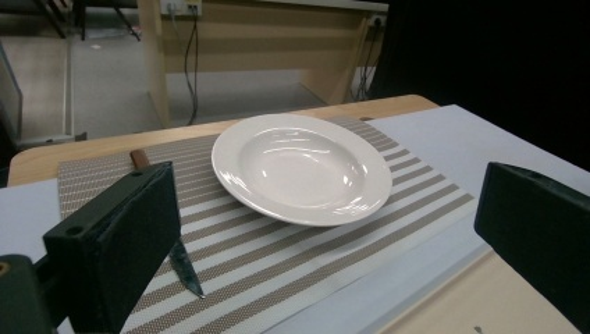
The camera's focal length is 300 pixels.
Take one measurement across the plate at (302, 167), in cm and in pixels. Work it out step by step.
True size ≈ 20.7 cm
Edges: (212, 147), (389, 192)
Size in pixels = √((389 - 212)² + (192 - 147)²) = 183 px
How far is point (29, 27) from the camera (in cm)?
264.5
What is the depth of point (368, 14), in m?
1.769
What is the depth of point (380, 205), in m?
0.316
